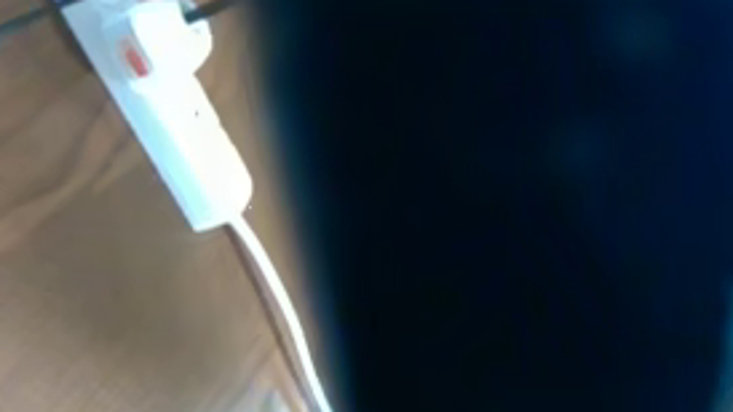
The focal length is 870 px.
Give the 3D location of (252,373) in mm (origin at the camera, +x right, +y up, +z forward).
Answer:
(-74, -113, 614)

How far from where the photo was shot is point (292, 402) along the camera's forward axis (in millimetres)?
644

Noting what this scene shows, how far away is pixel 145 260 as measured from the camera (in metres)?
0.559

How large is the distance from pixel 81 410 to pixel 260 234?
0.723 ft

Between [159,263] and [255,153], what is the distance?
0.161 meters

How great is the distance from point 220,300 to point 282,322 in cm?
6.9

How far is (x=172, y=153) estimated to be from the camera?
0.584m

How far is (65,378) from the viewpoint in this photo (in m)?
0.479

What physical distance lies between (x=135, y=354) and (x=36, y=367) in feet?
0.225

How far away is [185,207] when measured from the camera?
1.971 ft

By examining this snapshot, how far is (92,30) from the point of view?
0.557m

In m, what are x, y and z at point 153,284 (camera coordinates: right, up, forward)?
(-0.125, -0.047, 0.557)

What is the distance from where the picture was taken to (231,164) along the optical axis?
0.622 metres

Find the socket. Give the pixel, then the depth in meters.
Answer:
(159, 94), 0.571 meters

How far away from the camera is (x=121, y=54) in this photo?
55.0 cm
